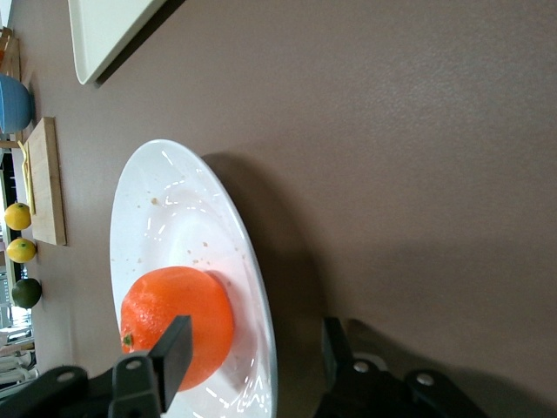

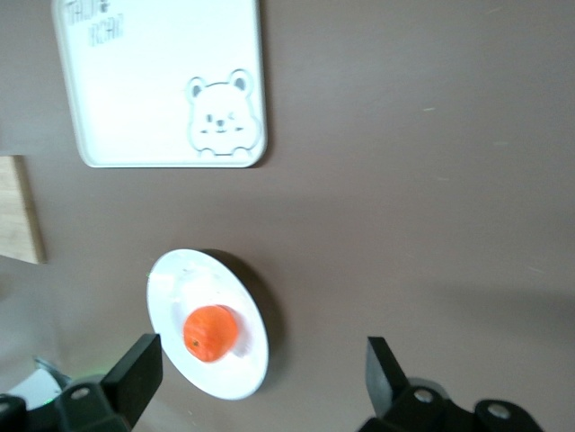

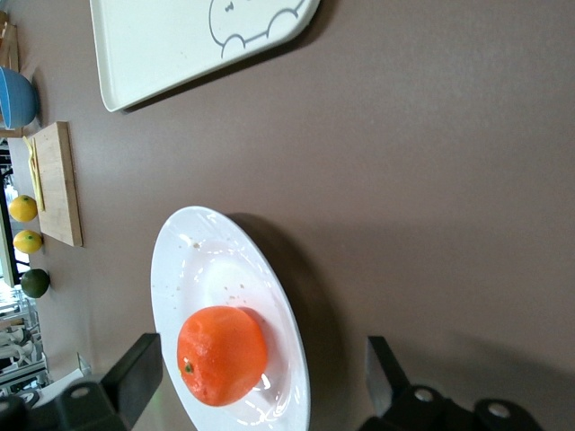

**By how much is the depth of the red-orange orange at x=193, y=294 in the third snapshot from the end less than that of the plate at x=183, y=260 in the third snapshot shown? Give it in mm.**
137 millimetres

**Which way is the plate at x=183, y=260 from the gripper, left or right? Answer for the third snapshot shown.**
left

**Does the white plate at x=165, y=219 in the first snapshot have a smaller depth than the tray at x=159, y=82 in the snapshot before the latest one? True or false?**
true

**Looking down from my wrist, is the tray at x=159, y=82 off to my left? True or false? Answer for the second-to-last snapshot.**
true

